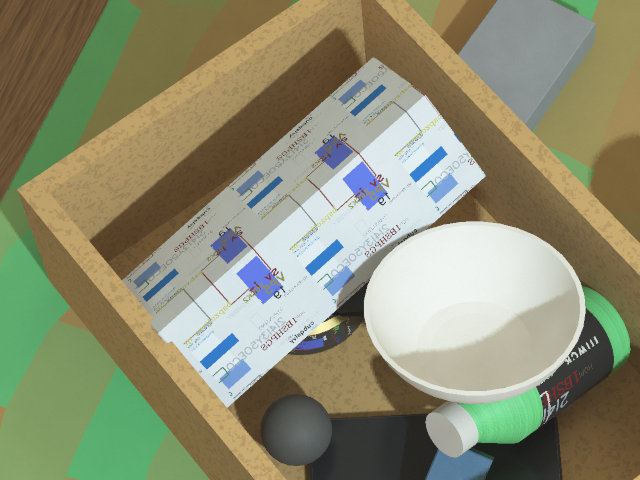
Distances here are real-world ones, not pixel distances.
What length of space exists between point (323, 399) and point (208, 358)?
0.117 m

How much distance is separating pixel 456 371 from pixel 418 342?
3.0 cm

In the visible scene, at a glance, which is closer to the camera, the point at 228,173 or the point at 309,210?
the point at 309,210

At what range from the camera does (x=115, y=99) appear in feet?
5.067

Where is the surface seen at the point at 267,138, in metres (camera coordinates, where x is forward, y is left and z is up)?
(1.501, 0.034, 0.065)

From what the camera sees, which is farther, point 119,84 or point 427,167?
point 119,84

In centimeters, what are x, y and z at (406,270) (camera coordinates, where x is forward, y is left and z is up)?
(135.7, -5.0, -1.8)

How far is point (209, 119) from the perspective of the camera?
1.435 meters

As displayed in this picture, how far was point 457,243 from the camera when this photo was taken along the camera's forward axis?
1364 millimetres

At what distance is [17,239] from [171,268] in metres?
0.179

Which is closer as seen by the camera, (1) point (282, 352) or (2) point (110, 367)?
(1) point (282, 352)

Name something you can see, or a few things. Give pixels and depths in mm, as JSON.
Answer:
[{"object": "ball", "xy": [296, 430], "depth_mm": 1369}]

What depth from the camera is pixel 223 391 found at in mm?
1351

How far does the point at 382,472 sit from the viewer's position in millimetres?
1395

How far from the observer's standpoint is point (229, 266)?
132.4 centimetres

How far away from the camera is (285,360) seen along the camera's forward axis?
4.736ft

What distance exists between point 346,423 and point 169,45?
30.8cm

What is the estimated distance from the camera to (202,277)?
1332 mm
